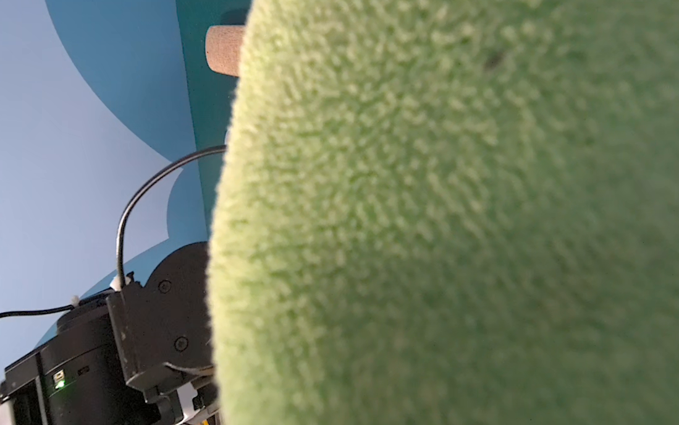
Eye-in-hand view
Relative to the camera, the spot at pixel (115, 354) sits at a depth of 234 mm.
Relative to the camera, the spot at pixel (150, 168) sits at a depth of 830 mm.
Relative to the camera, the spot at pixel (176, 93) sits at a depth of 827 mm.
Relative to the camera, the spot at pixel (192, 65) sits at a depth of 781 mm.
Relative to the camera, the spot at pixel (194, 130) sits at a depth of 852 mm.
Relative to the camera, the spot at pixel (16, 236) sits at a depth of 721 mm.
